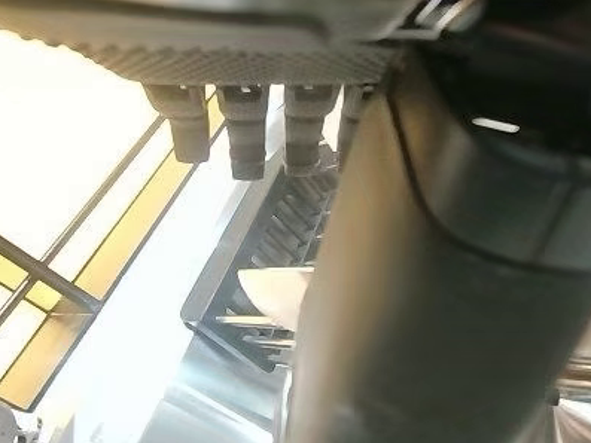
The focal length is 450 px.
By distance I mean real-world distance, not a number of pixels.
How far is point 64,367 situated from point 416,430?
0.405 metres

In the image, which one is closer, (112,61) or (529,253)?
(529,253)

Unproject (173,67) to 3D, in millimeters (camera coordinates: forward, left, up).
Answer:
(74, 20, 25)

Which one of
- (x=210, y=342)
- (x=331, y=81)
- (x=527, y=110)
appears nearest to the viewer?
(x=527, y=110)

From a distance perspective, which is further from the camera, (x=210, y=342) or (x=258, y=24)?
(x=210, y=342)

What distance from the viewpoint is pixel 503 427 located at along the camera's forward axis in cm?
6.8

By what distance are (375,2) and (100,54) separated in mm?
45

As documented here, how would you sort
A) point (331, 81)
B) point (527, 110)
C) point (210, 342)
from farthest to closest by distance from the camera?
point (210, 342) → point (331, 81) → point (527, 110)

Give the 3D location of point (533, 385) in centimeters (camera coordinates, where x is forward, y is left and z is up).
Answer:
(6.3, -3.2, -2.2)

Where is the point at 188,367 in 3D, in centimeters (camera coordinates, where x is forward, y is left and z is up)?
(40.7, 9.6, -13.1)

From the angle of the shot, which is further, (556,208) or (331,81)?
(331,81)

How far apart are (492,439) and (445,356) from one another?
1.9 cm

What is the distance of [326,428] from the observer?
3.03 inches

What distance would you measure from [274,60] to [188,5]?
0.015m

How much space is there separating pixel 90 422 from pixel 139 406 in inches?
1.53

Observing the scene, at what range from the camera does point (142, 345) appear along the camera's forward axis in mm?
399

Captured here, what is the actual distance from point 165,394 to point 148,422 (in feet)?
0.081

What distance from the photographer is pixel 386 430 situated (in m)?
0.072

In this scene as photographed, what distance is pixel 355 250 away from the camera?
0.062m

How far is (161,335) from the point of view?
408 mm

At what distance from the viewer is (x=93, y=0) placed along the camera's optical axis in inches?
2.37

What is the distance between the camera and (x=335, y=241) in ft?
0.222

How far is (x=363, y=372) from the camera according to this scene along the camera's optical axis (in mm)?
67
